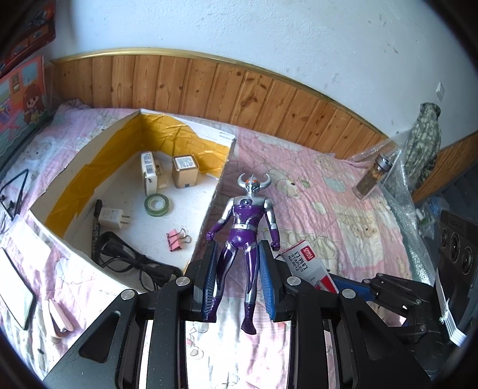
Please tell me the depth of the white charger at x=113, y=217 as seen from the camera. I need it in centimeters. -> About 26.0 cm.
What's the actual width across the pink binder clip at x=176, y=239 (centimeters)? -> About 3.9 cm.
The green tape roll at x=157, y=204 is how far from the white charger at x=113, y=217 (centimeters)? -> About 9.1 cm.
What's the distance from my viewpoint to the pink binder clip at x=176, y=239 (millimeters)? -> About 282 mm.
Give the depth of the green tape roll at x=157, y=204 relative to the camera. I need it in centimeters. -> About 32.7 cm.
